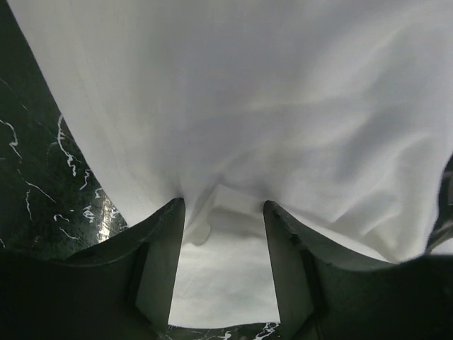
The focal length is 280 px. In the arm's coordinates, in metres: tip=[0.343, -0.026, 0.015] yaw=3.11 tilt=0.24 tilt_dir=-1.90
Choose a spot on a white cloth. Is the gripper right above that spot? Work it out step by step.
White cloth: pixel (310, 105)
Where the gripper would land: (223, 206)
Gap right in the image ~ 0.038 m
Gap up in the image ~ 0.056 m
Image right, in the arm's axes = (cos(yaw), sin(yaw)) = (cos(3.11), sin(3.11)) = (-1.000, 0.032)
Image up, in the arm's axes = (-sin(yaw), cos(yaw)) = (-0.032, -1.000)
Move = gap right * image right + gap up * image up = 0.038 * (-1.000, 0.032) + 0.056 * (-0.032, -1.000) = (-0.040, -0.055) m
Goal = tip + move = (0.343, -0.026) + (-0.040, -0.055) = (0.303, -0.081) m
Distance to move = sqrt((-0.040)**2 + (-0.055)**2) = 0.068 m
Lined up (within 0.02 m)? 0.068 >= 0.02, so no
